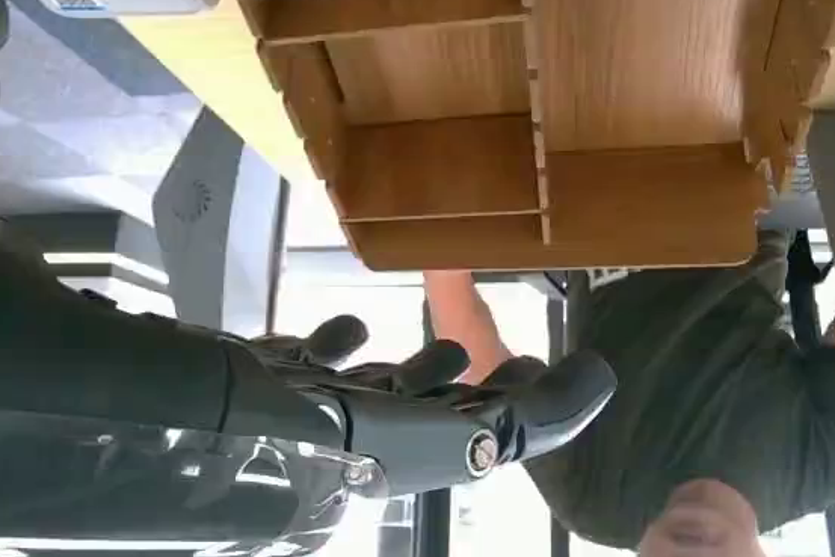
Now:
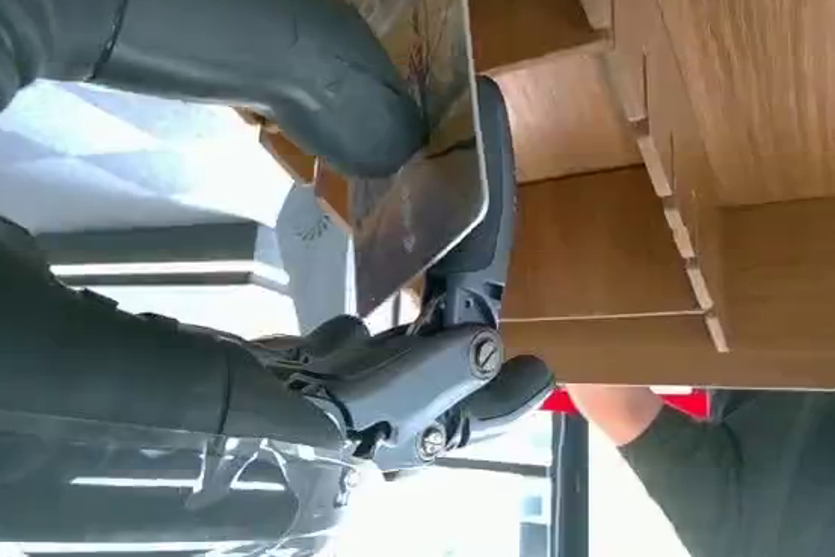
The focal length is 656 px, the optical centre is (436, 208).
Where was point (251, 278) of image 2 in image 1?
[111, 270]
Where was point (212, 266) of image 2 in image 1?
[74, 257]
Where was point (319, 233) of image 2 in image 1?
[199, 211]
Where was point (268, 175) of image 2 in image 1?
[137, 162]
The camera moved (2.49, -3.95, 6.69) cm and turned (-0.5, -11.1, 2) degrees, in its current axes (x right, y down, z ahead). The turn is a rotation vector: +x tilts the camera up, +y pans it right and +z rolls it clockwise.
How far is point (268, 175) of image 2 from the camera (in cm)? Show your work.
In image 1: (137, 162)
Lens distortion: small
Without the rotation = (137, 162) rotated by (0.5, 11.1, -2) degrees = (278, 167)
Shift in x = 278 - 268 = 10 px
Pixels from centre = 278 - 436 = -158 px
Depth = (focal length · move right - pixels from centre · move ahead) / shift = (656 · 2.49 - (-158) · 6.69) / 10 = (1633.44 - (-1057.02)) / 10 = 2690.46 / 10 = 269.0 cm
